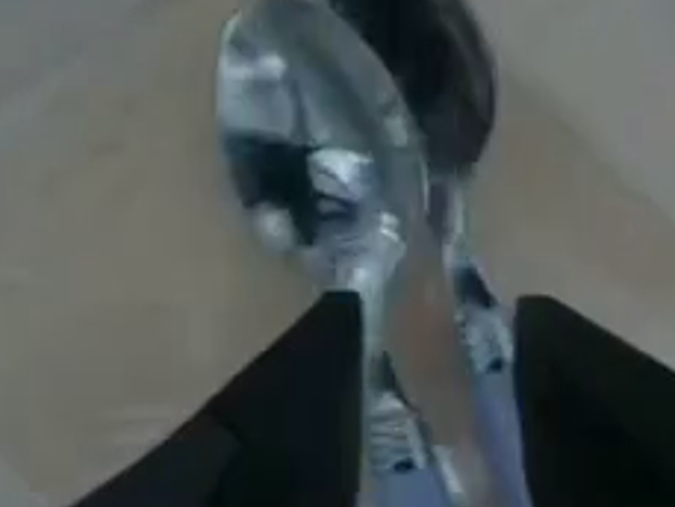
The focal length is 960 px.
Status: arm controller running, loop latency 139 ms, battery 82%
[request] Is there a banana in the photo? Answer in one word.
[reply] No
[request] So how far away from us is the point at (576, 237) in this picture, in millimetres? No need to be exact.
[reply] ~166 millimetres
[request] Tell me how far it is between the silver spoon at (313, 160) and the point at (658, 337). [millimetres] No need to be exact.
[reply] ~72 millimetres
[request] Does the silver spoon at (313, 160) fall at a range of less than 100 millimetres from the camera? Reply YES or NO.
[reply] NO
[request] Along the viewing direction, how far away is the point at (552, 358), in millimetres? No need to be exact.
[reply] ~89 millimetres
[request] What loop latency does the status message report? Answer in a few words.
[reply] 139 ms
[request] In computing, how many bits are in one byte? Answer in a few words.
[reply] Eight bits
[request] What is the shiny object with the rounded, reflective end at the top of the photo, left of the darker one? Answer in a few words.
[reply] A metal spoon
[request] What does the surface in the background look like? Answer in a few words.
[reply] A plain, tan-coloured surface
